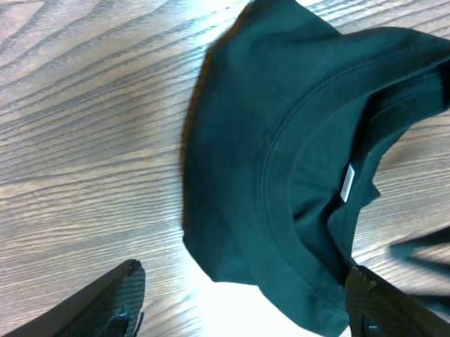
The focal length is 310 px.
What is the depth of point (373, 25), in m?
0.250
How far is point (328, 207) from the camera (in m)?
0.284
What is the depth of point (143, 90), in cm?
24.0
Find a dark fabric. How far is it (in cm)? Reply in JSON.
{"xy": [316, 94], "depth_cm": 22.1}
